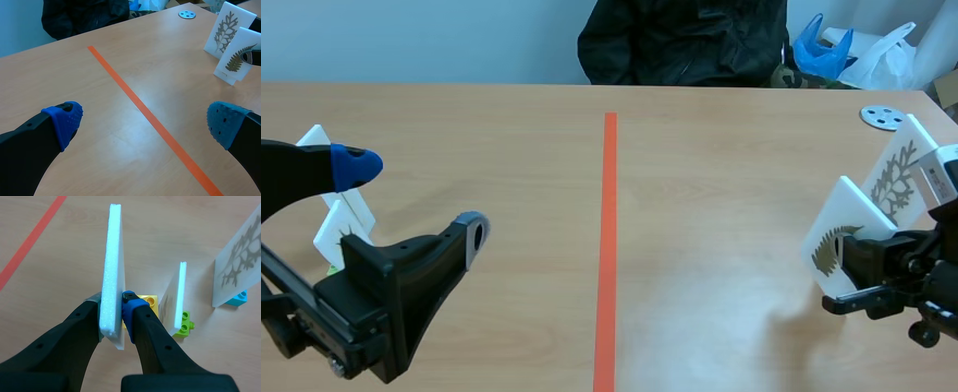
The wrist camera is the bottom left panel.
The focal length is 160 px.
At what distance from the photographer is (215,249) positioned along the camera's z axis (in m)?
0.285

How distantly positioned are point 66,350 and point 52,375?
0.027 meters

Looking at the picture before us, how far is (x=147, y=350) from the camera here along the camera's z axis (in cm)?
7.3

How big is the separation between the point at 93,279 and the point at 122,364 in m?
0.136

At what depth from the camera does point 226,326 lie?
0.223 meters

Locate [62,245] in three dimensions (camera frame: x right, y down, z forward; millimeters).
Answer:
(-129, -86, 288)

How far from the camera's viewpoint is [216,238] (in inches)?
11.66

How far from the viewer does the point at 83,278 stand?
10.22 inches

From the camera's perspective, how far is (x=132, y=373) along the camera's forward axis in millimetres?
201

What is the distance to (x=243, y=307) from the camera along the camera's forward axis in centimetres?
23.5

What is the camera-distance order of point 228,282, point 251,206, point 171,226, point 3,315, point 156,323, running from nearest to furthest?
point 156,323 → point 228,282 → point 3,315 → point 171,226 → point 251,206

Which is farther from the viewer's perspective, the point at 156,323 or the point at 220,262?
the point at 220,262

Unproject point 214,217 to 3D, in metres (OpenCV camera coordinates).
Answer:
(0.166, -0.154, 0.321)

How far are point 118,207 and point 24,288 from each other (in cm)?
22.4

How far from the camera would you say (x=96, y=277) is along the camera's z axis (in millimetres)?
260

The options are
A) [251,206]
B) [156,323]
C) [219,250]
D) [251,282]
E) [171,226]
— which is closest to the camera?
[156,323]

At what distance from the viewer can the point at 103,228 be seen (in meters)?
0.307

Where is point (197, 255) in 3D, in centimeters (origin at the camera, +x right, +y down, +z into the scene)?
(11.4, -6.6, 27.9)

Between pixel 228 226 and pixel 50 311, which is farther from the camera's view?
pixel 228 226

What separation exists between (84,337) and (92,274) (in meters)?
0.187

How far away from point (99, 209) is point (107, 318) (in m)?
0.319

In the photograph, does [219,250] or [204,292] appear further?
[219,250]

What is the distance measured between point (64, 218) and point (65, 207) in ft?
0.104
